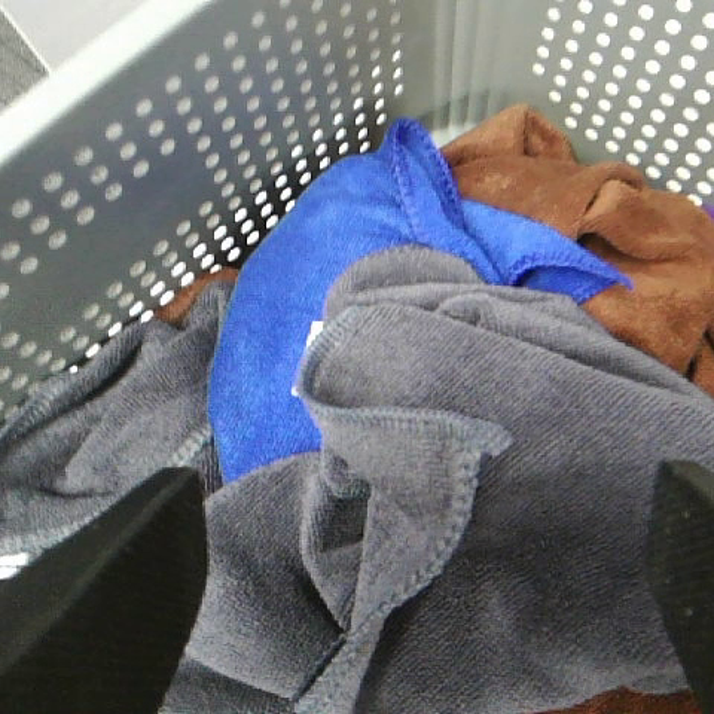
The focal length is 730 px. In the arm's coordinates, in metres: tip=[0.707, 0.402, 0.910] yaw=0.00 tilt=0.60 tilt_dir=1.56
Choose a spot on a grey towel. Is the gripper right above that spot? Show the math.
Grey towel: pixel (548, 490)
Spot straight below the gripper: (418, 514)
Gap right in the image ≈ 0.034 m
Gap up in the image ≈ 0.007 m
Image right, in the arm's axes = (cos(yaw), sin(yaw)) = (cos(0.00), sin(0.00)) = (1.000, 0.000)
Image up, in the arm's axes = (-sin(yaw), cos(yaw)) = (0.000, 1.000)
Move = gap right × image right + gap up × image up = 0.034 × (1.000, 0.000) + 0.007 × (0.000, 1.000) = (0.034, 0.007) m
Target = tip + move = (0.707, 0.402) + (0.034, 0.007) = (0.741, 0.409) m
Length of the move = √(0.034² + 0.007²) = 0.035 m
Lined up (within 0.02 m)? 0.035 ≥ 0.02, so no
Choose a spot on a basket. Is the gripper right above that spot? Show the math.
Basket: pixel (131, 133)
Spot straight below the gripper: (418, 514)
Gap right in the image ≈ -0.079 m
Gap up in the image ≈ 0.099 m
Image right, in the arm's axes = (cos(yaw), sin(yaw)) = (cos(0.00), sin(0.00)) = (1.000, 0.000)
Image up, in the arm's axes = (-sin(yaw), cos(yaw)) = (0.000, 1.000)
Move = gap right × image right + gap up × image up = -0.079 × (1.000, 0.000) + 0.099 × (0.000, 1.000) = (-0.079, 0.099) m
Target = tip + move = (0.707, 0.402) + (-0.079, 0.099) = (0.628, 0.501) m
Length of the move = √((-0.079)² + 0.099²) = 0.127 m
Lined up (within 0.02 m)? 0.127 ≥ 0.02, so no
